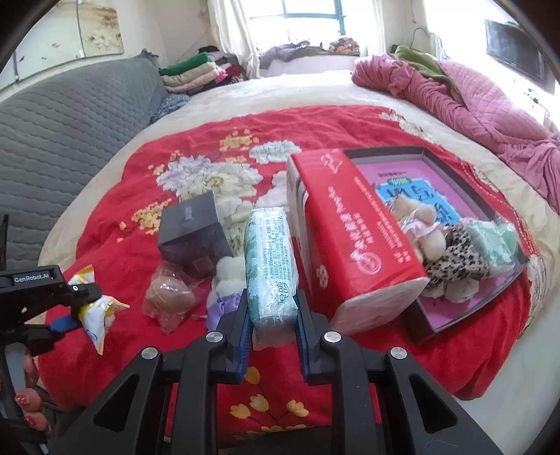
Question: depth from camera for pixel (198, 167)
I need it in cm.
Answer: It's 43.2 cm away.

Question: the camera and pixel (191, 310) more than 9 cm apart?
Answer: Yes.

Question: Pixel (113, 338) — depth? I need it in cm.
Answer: 18.9 cm.

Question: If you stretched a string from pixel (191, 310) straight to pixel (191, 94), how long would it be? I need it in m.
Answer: The distance is about 1.876 m.

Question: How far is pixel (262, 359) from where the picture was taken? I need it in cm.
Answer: It's roughly 16.8 cm from the lens.

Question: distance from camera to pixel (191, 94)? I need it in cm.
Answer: Estimated at 141.9 cm.

